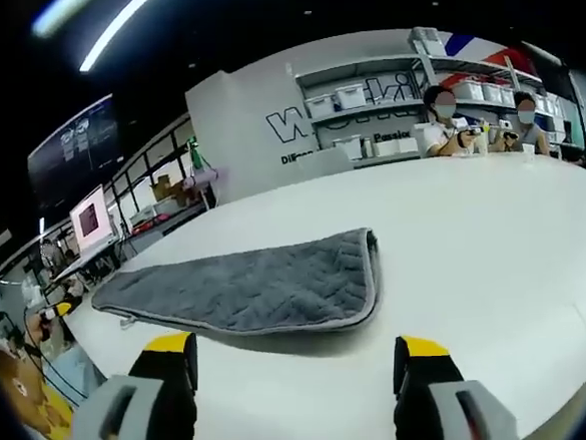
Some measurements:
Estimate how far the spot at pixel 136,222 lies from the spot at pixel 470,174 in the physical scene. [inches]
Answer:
approximately 138.9 in
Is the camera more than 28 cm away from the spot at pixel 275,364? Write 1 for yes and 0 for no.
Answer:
0
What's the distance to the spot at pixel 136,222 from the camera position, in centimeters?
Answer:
approximately 251.5 cm
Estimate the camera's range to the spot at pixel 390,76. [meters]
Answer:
approximately 2.100 m
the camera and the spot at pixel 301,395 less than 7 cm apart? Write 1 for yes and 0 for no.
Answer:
0
